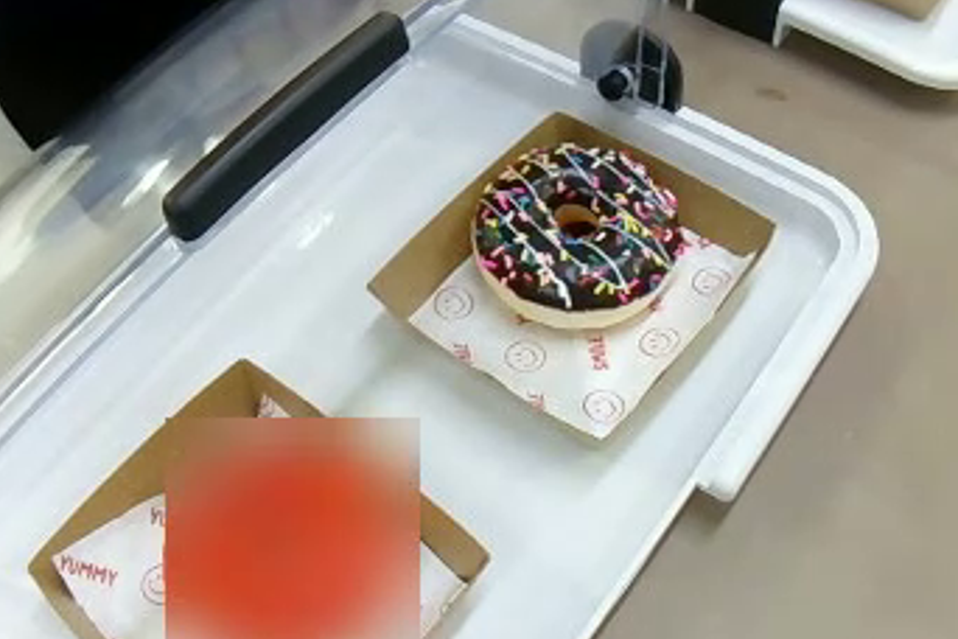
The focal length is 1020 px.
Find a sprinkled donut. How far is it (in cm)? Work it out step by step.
Pixel: (578, 231)
Edge pixels: (505, 171), (648, 301)
Size in pixels = sqrt((648 - 505)^2 + (301 - 171)^2) = 193 px
Actual size ≈ 9.0 cm
Distance from the camera = focal length * actual size / size in pixels = 1020 * 9.0 / 193 = 47.6 cm
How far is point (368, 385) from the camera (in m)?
0.45
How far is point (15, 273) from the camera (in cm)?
25.9
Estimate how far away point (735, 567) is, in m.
0.41
